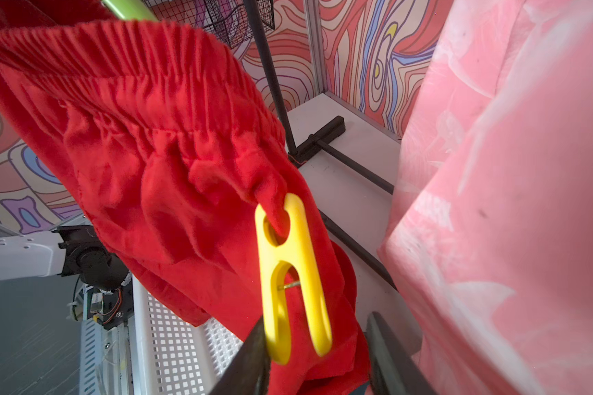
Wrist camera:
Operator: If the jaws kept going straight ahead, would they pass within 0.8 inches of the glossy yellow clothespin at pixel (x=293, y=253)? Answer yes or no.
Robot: No
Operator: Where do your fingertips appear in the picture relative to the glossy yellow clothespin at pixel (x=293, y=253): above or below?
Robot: Below
